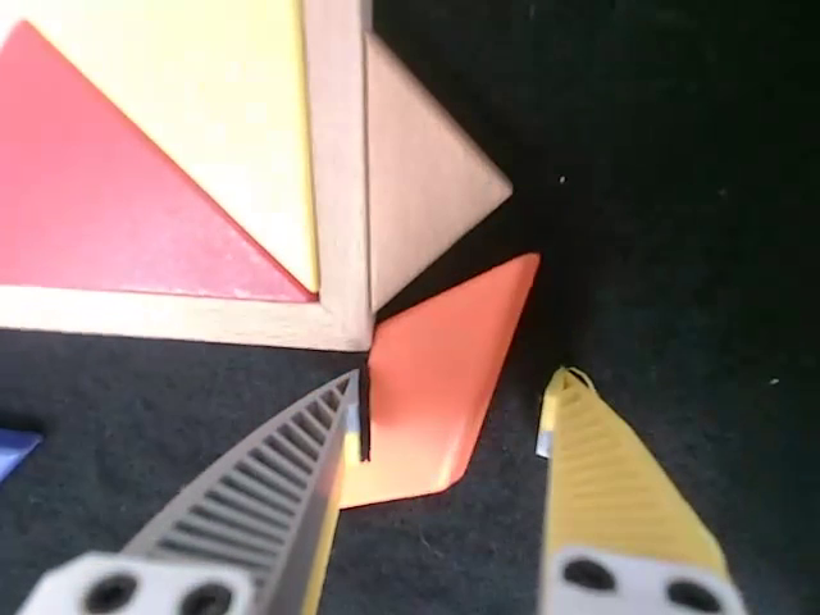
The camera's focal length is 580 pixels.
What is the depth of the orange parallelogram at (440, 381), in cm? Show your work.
Physical span ≈ 2.7 cm
Edge pixels: (369, 357), (491, 399)
Apparent span = √((491 - 369)² + (399 - 357)²) = 129 px
Distance = focal length × physical span / apparent span = 580 × 2.7 / 129 = 12.1 cm
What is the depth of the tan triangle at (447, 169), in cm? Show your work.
Physical span ≈ 2.3 cm
Edge pixels: (369, 172), (496, 168)
Apparent span = √((496 - 369)² + (172 - 168)²) = 127 px
Distance = focal length × physical span / apparent span = 580 × 2.3 / 127 = 10.5 cm
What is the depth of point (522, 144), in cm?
10.3
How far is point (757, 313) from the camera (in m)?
0.108
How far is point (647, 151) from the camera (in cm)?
10.0
